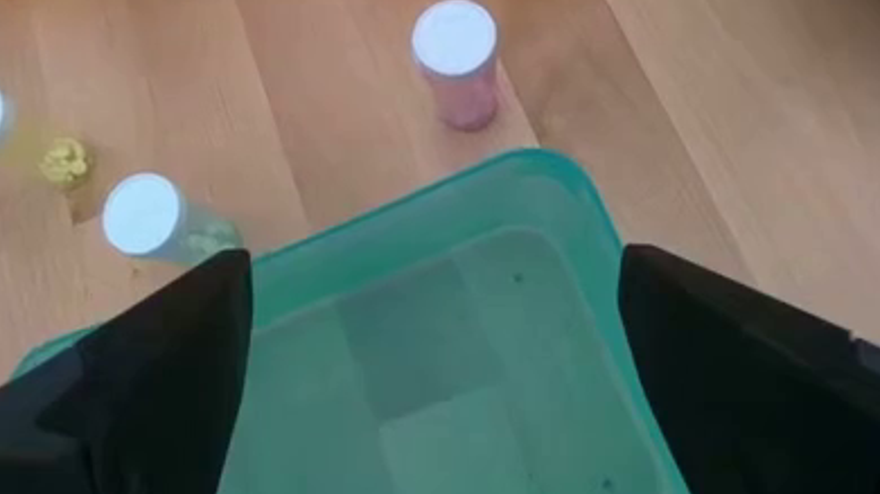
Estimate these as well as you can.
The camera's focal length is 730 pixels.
In the wrist camera image, which vertical direction is the teal bin at [447, 431] from the small pink bottle at [456, 34]? Reply with down or up. Format: JSON
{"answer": "down"}
Quick check: is the hand left or right of the small pink bottle at [456, 34] in the frame? Format: JSON
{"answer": "left"}
Lateral avoidance of the teal bin at [447, 431]: which direction should the gripper move? Format: JSON
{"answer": "left"}
fingertips past the teal bin at [447, 431] after moving the gripper 5 cm forward? Format: JSON
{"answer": false}
Is 20 cm of forward travel enough to carry the fingertips beyond the point where they line up with the small pink bottle at [456, 34]? Format: JSON
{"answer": true}
